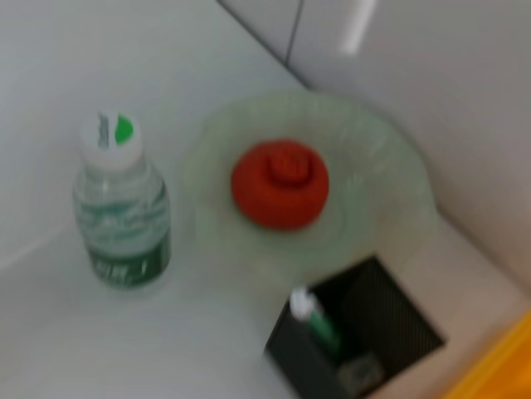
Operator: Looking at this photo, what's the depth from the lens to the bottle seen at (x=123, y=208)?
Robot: 296 millimeters, roughly.
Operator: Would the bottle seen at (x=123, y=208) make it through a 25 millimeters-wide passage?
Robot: no
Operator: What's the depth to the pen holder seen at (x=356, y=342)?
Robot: Depth: 392 millimeters.
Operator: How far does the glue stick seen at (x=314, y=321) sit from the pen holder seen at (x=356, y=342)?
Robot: They're about 94 millimeters apart.
